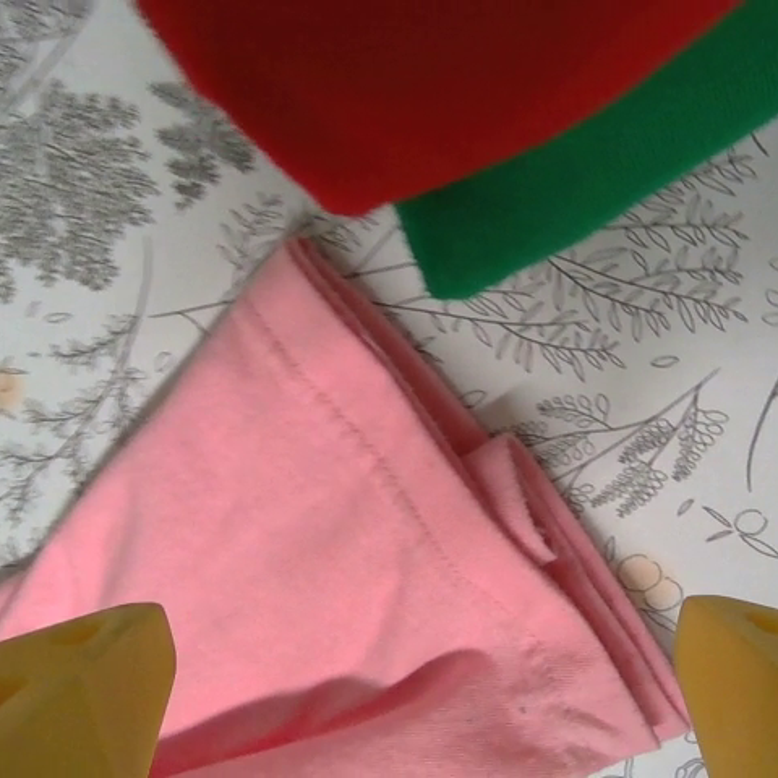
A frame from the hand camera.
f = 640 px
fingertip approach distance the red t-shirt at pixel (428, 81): 0.4 inches
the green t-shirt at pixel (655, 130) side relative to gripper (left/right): right
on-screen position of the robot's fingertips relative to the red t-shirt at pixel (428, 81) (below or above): below
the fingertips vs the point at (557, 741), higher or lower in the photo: higher
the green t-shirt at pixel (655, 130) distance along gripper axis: 1.2 inches
